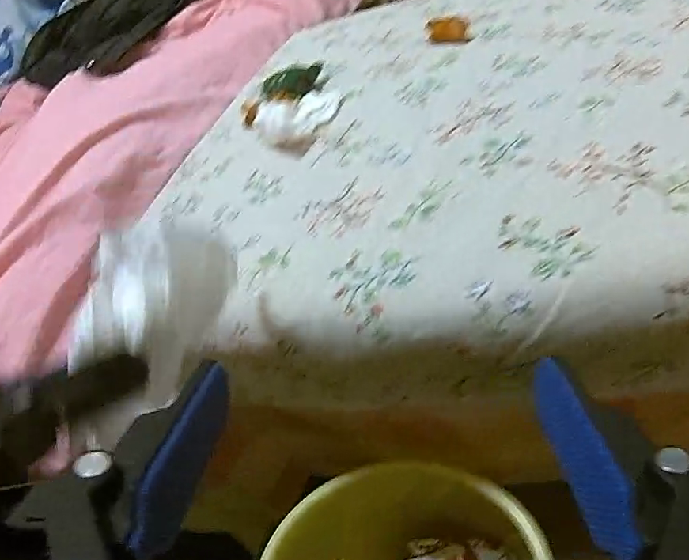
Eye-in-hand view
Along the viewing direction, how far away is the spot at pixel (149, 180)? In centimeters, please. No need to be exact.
44 centimeters
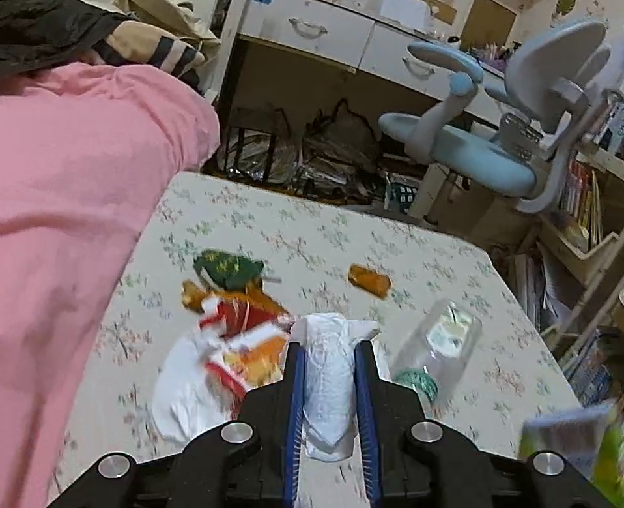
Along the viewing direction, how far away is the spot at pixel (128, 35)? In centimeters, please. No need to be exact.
67 centimeters
